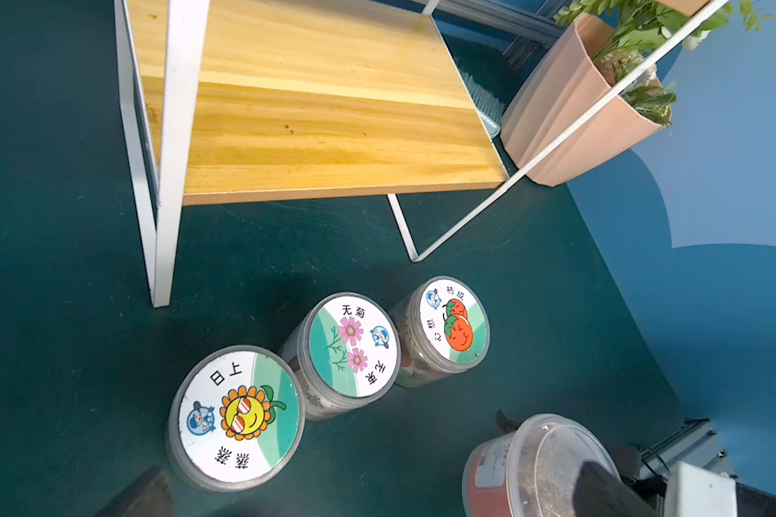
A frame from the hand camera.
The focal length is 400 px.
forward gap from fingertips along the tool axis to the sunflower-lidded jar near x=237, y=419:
12 cm.
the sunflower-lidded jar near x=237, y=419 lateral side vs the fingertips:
Left.
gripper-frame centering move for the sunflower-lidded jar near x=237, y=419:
9 cm to the left; 12 cm down.
